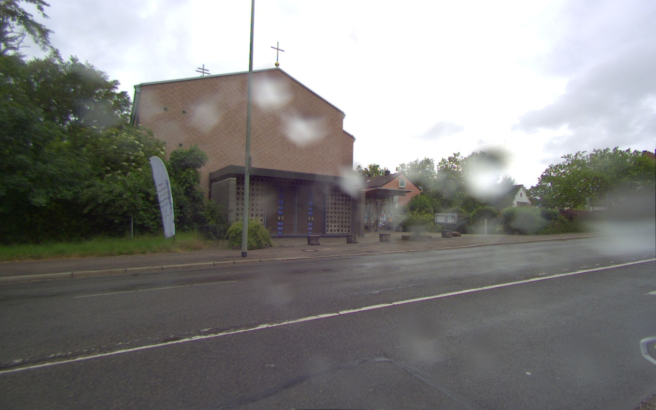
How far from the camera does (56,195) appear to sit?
42.0 feet

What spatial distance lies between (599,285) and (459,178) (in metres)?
64.4

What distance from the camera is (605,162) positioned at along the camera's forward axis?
51.8 metres

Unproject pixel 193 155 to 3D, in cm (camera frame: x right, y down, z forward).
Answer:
(-687, -252, 1686)

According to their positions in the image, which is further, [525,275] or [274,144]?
[274,144]

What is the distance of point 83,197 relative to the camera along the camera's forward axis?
46.1ft

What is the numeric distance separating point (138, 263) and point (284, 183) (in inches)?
506

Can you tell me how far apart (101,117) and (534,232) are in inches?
2017

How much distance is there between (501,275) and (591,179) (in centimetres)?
6541

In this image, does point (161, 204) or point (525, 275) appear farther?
point (161, 204)

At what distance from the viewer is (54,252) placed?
1094 centimetres

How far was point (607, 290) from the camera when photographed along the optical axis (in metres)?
6.23

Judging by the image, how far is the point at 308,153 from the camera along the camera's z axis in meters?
26.9

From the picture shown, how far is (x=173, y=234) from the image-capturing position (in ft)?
45.2

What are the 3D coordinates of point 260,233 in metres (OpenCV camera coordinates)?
(-3.00, 1.08, 14.43)

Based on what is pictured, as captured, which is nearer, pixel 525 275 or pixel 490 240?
pixel 525 275

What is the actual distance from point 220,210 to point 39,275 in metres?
10.2

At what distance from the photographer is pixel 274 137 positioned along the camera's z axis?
25414 mm

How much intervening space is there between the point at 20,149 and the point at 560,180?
6405 centimetres

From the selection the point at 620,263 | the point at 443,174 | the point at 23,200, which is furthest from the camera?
the point at 443,174

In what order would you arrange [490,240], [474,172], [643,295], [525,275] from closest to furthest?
[643,295]
[525,275]
[490,240]
[474,172]

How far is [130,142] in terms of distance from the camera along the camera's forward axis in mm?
16506

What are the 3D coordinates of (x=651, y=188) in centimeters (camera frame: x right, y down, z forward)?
(4537, -255, 4756)
